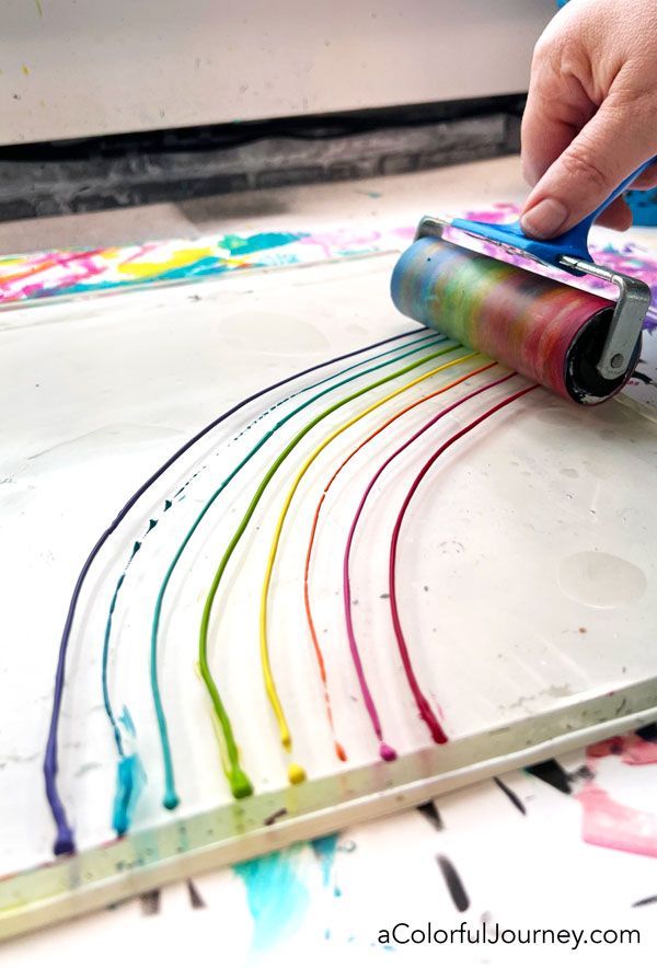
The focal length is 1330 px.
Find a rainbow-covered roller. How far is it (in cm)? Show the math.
Location: (511, 317)
Opposite edges: (398, 262), (630, 373)
Apparent size = sqrt((630 - 398)^2 + (373 - 262)^2) = 257 px
Real size ≈ 9.5 cm
Distance = focal length * real size / apparent size = 1330 * 9.5 / 257 = 49.2 cm
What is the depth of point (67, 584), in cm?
40.5
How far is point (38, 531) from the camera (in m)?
0.42
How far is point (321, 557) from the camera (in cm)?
41.5
